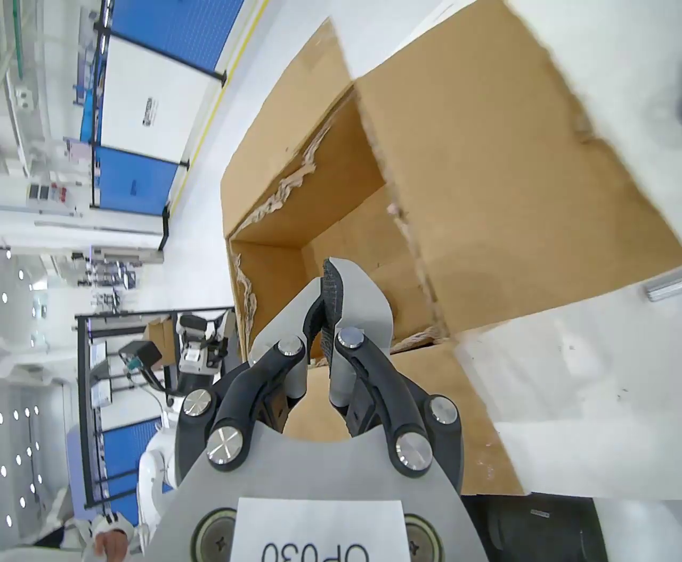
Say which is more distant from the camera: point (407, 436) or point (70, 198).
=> point (70, 198)
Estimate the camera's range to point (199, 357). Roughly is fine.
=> 430 millimetres
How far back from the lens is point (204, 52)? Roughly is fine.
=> 2336 millimetres
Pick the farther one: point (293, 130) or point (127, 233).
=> point (127, 233)
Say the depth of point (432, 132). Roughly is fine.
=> 183 millimetres
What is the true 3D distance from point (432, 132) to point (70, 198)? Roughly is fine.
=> 4890 millimetres
